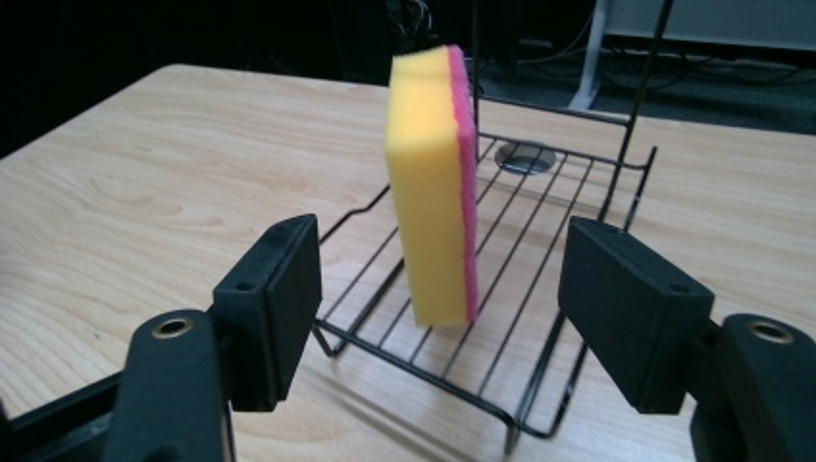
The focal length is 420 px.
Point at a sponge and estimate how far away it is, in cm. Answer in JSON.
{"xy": [430, 128], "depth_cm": 13.6}
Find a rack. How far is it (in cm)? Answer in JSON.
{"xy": [505, 360], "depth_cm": 22.6}
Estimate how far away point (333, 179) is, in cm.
36.0
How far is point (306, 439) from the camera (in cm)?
21.2
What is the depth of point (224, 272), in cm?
30.1
